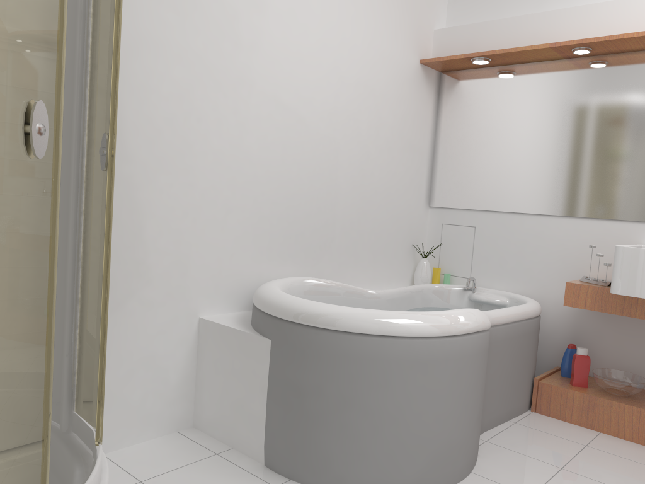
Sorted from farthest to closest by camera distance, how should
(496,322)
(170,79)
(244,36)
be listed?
(496,322) > (244,36) > (170,79)

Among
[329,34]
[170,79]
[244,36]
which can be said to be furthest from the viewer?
[329,34]

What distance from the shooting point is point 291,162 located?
2.74m

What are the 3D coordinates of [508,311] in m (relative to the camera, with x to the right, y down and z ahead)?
(0.90, 0.34, 2.71)

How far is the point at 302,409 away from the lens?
201 cm

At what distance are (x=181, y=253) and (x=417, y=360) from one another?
41.4 inches

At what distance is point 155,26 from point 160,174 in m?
0.55

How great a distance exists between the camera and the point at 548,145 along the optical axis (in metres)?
3.23

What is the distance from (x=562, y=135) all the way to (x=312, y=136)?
1.46 m

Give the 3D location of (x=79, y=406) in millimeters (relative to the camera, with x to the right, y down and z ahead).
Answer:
(-759, 514, 1742)

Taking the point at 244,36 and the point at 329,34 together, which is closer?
the point at 244,36

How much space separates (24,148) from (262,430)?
1.47m

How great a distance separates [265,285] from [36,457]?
4.38 ft

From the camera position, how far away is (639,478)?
89.5 inches

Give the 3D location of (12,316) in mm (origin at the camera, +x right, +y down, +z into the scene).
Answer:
(-576, 139, 1037)

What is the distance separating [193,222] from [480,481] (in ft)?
5.03

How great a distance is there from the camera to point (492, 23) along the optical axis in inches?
130

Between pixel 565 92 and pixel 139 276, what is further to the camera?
pixel 565 92

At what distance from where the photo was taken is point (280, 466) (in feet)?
6.82

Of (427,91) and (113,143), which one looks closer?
(113,143)

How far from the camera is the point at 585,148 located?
3098 mm

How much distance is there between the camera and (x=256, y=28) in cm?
248

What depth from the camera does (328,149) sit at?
2.93 metres
